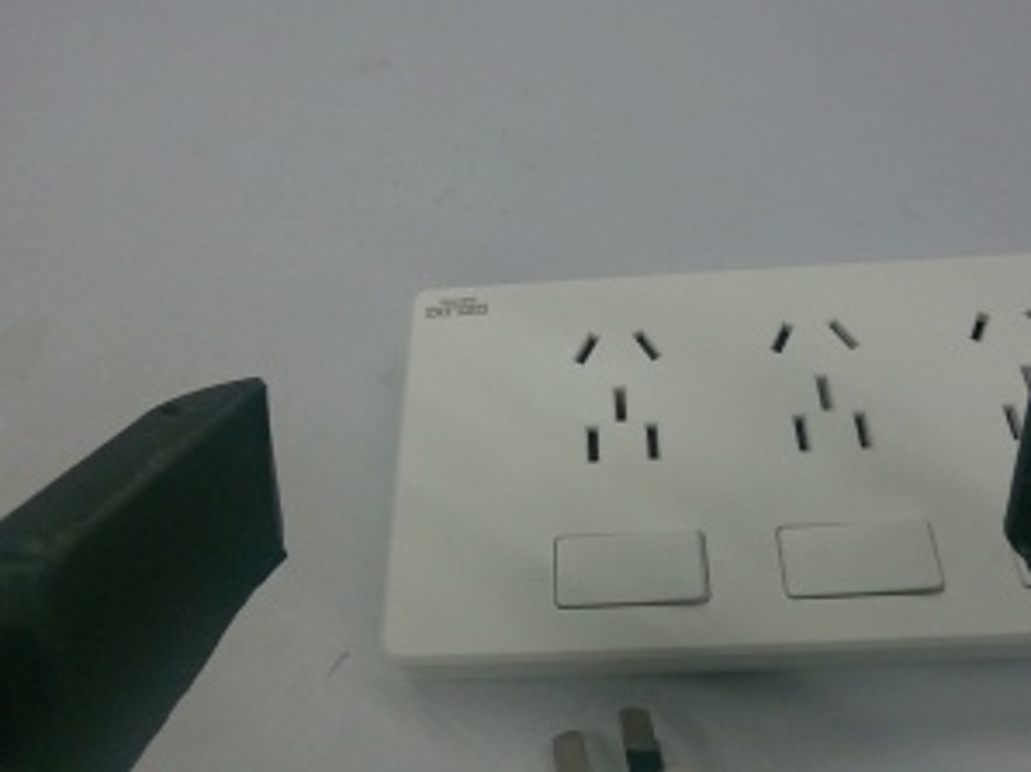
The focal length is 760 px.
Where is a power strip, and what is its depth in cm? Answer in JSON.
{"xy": [707, 451], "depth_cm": 15.9}
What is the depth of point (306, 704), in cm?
16.3
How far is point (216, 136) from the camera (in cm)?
25.2
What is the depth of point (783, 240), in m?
0.214
